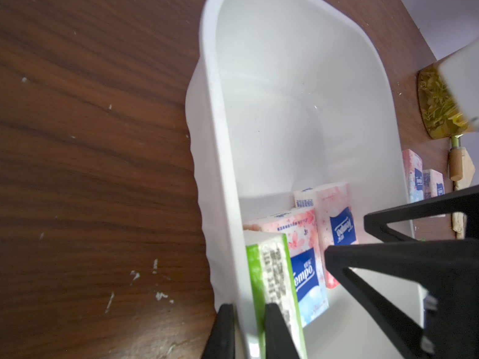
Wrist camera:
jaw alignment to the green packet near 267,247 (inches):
0.3 to the right / 0.7 up
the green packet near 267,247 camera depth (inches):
4.0
